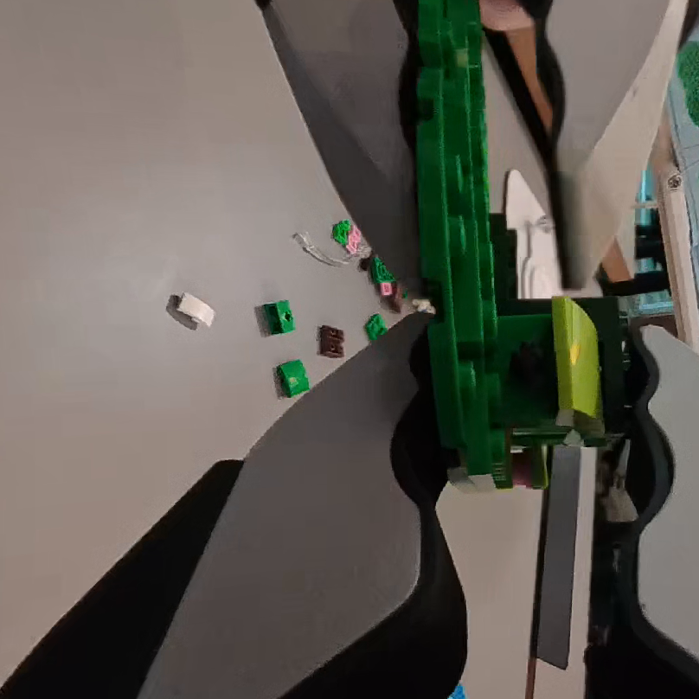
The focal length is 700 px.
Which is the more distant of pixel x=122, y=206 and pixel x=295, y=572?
Pixel x=122, y=206
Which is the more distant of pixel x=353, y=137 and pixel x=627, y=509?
Pixel x=627, y=509
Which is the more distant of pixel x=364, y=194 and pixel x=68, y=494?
Pixel x=68, y=494
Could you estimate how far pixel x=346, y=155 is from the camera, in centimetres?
12.7 cm
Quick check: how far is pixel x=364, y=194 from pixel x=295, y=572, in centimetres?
7.1 cm
